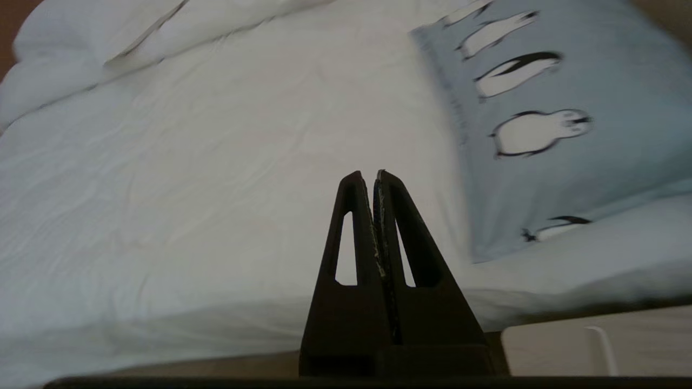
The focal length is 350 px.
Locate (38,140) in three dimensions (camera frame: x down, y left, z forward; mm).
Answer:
(-195, 1060, 1188)

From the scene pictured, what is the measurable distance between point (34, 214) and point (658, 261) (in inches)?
53.98

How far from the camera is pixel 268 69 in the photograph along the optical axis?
3.317 feet

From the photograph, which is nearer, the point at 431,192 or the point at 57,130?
the point at 431,192

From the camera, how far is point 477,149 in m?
0.525

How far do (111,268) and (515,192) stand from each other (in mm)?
802

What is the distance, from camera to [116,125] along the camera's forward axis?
1093 mm

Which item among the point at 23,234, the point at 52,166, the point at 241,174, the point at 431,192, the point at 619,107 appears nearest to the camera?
the point at 619,107

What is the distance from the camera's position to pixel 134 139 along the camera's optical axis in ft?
3.336

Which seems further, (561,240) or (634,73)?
(561,240)

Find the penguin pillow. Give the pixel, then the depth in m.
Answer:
(563, 108), 0.455 m

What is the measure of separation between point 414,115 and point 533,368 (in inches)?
19.40

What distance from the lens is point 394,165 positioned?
0.675m

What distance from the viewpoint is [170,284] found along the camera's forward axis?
0.685 metres

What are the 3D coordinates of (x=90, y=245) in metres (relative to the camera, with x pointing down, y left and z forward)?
(0.113, 0.601, 0.808)

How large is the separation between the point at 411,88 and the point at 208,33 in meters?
0.822

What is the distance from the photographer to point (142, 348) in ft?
2.501

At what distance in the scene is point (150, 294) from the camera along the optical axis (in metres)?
0.690
